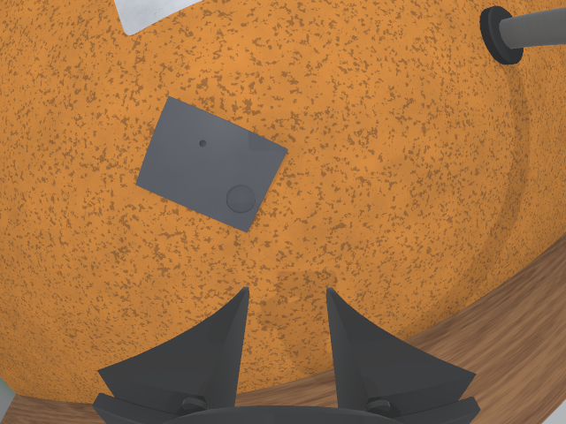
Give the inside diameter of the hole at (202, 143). Roughly 0.3 in.
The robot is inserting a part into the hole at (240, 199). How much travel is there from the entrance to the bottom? Roughly 0.2 in.
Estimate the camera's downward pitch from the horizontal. Roughly 70°.
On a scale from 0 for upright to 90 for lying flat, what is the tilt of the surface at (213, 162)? Roughly 90°.
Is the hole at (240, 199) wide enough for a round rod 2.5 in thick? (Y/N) N.
